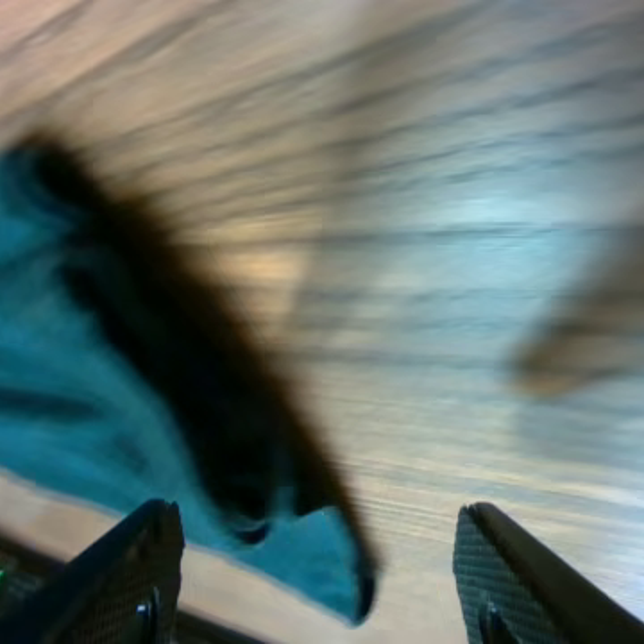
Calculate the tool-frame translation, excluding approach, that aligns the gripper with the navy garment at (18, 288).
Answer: 0.063 m to the left; 0.026 m up.
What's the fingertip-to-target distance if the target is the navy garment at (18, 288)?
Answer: 0.080 m.
